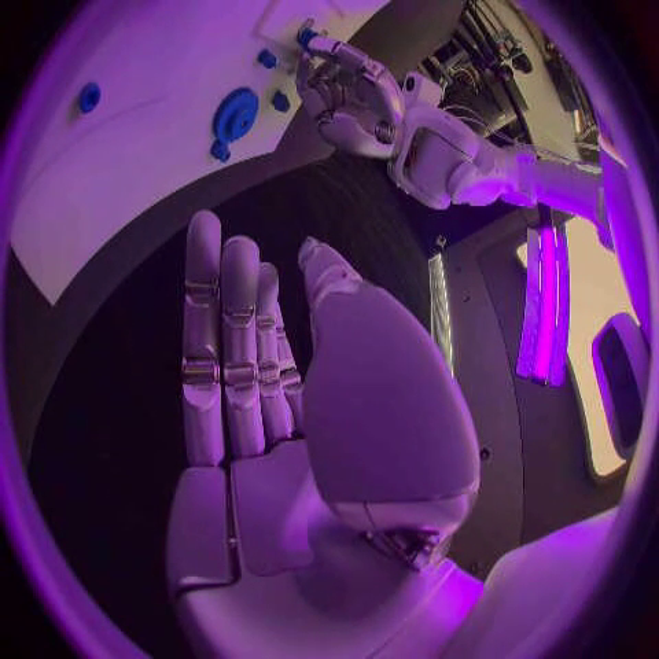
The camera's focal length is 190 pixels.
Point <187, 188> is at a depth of 19.0 centimeters.
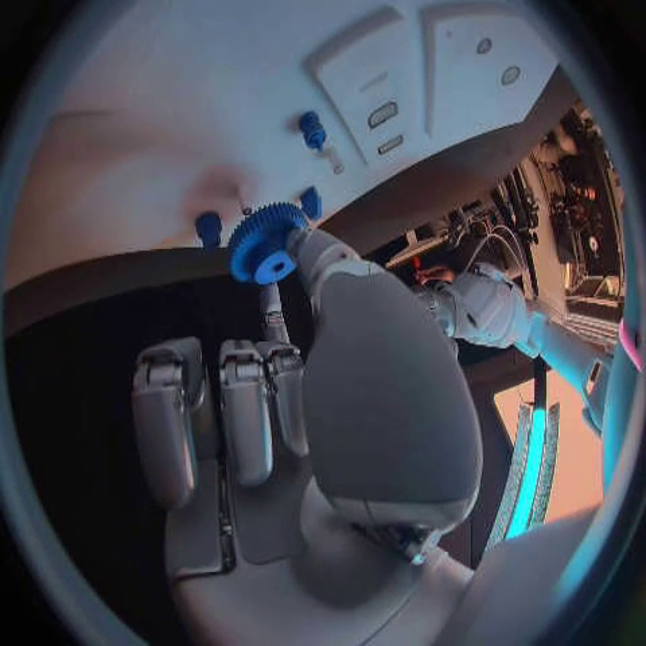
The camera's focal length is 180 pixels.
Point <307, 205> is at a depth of 16.5 centimeters.
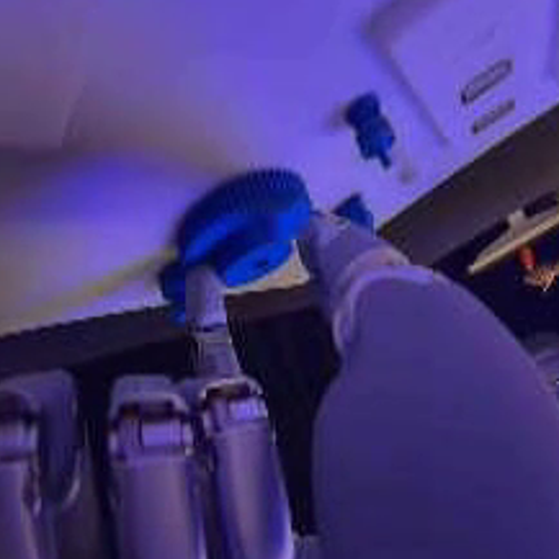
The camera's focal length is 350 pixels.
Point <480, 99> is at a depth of 12.9 centimeters.
